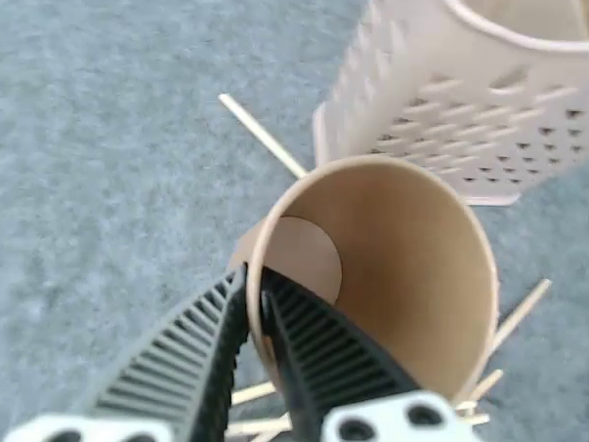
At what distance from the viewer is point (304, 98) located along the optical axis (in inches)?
11.80

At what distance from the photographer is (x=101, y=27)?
0.294 m

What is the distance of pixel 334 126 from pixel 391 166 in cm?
11.7

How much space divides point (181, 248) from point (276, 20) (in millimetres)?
182

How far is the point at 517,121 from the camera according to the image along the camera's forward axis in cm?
19.1

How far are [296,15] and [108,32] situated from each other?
12.9 cm

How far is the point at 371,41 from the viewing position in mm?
191

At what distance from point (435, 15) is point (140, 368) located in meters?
0.133

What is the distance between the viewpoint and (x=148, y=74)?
0.283 metres

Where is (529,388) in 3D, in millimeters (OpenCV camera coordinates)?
(132, 94, 247)

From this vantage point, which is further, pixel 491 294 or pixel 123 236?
pixel 123 236

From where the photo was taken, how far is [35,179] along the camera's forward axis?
0.250 metres

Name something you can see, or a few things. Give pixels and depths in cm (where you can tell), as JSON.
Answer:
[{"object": "beige perforated plastic basket", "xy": [456, 95], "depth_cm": 17.2}, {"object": "tilted single brown paper cup", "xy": [378, 261]}, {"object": "pale wooden chopstick", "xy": [263, 135], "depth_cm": 28.0}]

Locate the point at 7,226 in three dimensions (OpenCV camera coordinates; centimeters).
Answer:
(-15.4, 0.3, 24.0)

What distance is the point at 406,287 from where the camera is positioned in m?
0.178

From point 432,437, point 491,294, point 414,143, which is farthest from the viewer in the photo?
point 414,143

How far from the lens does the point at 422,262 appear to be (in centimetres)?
17.0

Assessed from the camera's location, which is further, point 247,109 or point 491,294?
point 247,109
